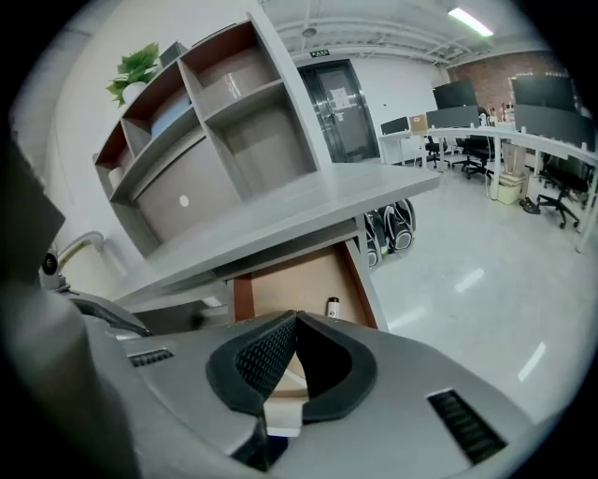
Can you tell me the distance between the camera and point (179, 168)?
441 millimetres

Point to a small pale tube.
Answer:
(332, 306)

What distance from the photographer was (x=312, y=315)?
4.02 inches

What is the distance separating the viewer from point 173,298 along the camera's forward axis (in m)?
0.209

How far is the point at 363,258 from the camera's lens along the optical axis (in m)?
0.180

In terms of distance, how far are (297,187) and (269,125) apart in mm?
345

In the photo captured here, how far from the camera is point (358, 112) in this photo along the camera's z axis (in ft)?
7.332

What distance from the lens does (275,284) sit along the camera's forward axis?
23.4cm

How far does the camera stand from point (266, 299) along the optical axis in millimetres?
224

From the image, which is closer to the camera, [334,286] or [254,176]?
[334,286]

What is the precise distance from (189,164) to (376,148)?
3500mm

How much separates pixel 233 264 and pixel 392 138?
133.71 inches

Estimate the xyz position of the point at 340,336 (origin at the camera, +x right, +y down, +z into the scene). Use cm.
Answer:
(2.2, 5.2, 6.5)

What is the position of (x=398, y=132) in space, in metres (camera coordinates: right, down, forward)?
(1.731, -1.864, 1.805)

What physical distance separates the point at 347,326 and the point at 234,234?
0.143 metres

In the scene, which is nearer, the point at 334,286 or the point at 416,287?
the point at 334,286

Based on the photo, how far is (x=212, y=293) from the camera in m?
0.205

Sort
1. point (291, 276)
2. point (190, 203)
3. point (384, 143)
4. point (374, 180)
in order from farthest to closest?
point (384, 143), point (190, 203), point (291, 276), point (374, 180)
